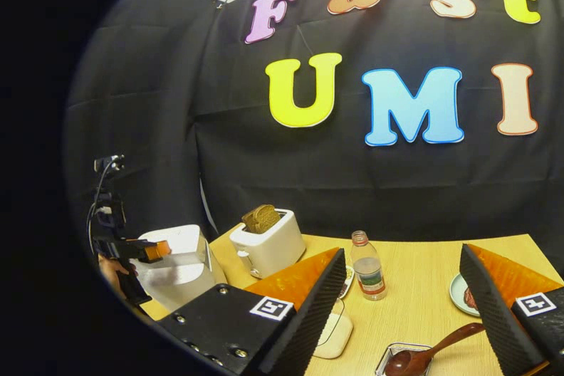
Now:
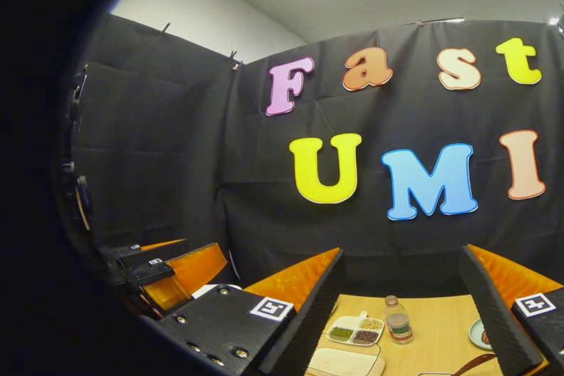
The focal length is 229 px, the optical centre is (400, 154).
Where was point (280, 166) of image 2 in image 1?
[255, 91]
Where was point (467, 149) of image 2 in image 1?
[456, 74]
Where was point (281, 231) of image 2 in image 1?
[252, 164]
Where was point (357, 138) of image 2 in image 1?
[338, 57]
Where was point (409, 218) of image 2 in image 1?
[389, 144]
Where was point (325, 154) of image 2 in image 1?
[302, 74]
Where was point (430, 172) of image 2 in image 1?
[414, 94]
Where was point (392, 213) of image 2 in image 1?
[369, 138]
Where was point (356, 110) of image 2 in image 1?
[339, 31]
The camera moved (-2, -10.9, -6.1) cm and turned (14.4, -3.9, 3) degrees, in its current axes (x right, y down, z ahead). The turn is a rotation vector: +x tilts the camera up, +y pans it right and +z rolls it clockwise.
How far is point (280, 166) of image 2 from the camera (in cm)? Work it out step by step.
Match in image 1: (255, 91)
Lens distortion: too large to triangulate
Estimated depth ≈ 89.6 cm
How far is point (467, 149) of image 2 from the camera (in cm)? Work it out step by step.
Match in image 1: (456, 74)
Lens distortion: too large to triangulate
Estimated depth ≈ 82.4 cm
